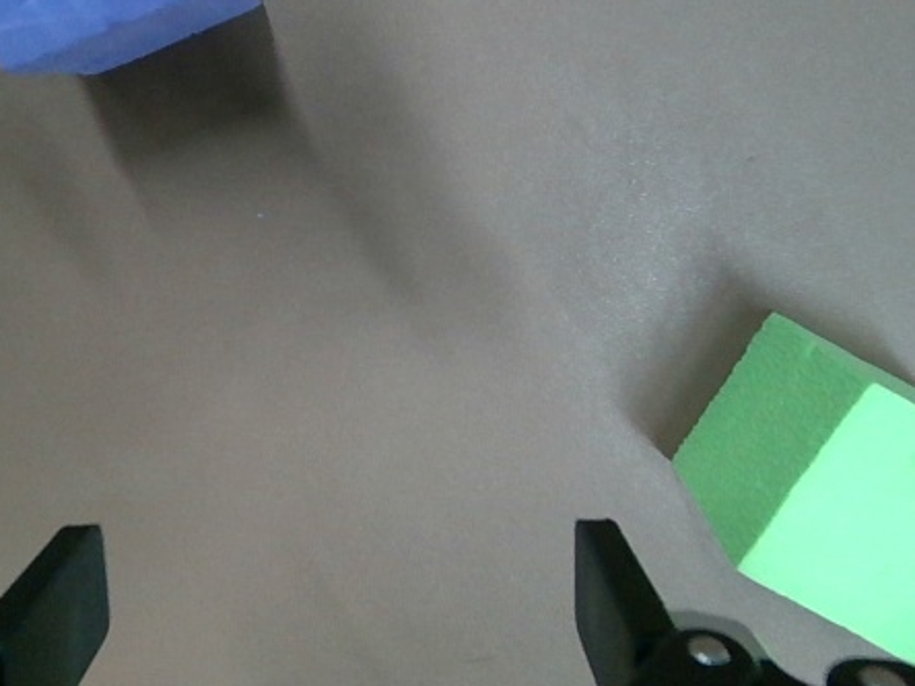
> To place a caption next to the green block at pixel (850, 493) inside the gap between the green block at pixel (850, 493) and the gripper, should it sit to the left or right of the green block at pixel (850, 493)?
left
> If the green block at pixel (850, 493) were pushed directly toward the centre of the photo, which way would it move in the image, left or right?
left
